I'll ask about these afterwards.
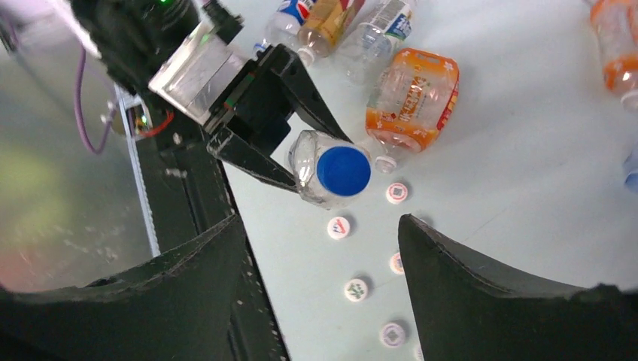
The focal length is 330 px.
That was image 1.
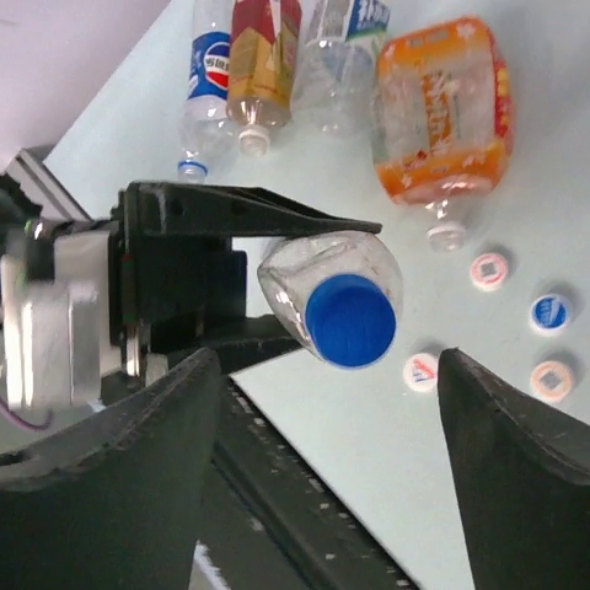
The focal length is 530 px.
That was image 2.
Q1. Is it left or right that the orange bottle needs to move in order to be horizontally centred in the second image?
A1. left

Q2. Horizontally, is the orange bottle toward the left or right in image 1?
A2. right

